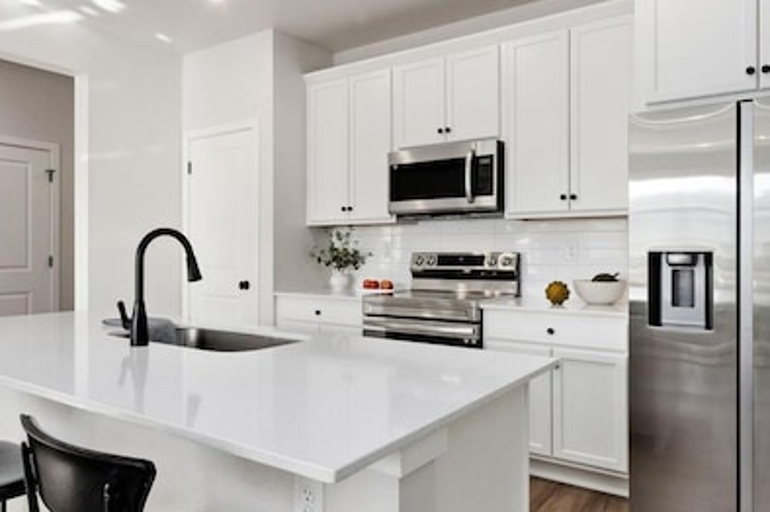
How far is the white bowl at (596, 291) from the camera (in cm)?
335.5
